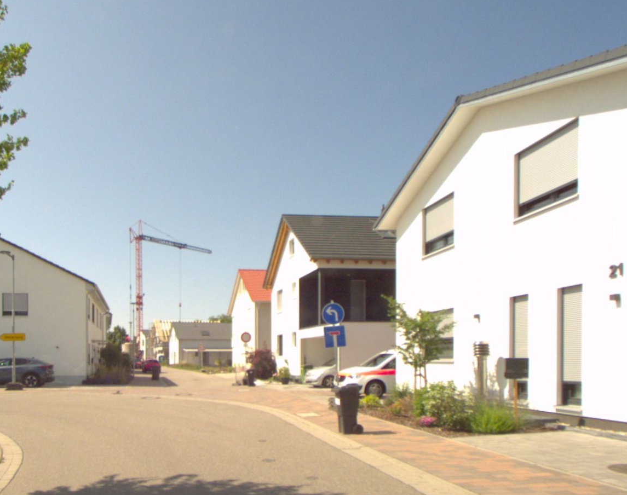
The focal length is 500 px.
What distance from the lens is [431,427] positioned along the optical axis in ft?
33.3

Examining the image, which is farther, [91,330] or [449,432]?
[91,330]

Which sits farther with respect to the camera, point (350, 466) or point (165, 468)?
point (350, 466)

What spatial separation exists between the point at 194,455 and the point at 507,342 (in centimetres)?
747

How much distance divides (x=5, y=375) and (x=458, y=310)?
20.6 m

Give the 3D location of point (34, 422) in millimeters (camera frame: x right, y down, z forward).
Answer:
(-7477, 4518, 11623)

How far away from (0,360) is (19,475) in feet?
75.2

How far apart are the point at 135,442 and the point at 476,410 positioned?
257 inches

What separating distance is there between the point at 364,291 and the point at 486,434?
2060cm

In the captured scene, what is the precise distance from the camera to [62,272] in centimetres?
2676

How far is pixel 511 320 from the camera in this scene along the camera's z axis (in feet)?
39.7

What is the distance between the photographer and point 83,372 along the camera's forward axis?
85.2 feet

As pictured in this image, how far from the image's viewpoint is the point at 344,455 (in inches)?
325

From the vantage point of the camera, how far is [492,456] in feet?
26.6

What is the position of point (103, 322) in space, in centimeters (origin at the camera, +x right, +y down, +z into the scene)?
(-1746, 578, 3892)

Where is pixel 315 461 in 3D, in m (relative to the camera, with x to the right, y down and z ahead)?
(0.05, 3.32, 7.64)

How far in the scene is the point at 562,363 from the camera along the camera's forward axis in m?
10.7

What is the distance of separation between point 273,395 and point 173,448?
11.7 meters

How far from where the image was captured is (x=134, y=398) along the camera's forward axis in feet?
59.1

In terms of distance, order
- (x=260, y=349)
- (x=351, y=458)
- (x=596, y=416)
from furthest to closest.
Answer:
(x=260, y=349)
(x=596, y=416)
(x=351, y=458)

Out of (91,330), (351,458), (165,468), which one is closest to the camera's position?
(165,468)

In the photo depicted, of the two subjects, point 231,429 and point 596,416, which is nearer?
point 596,416

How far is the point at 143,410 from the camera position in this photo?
1449 cm
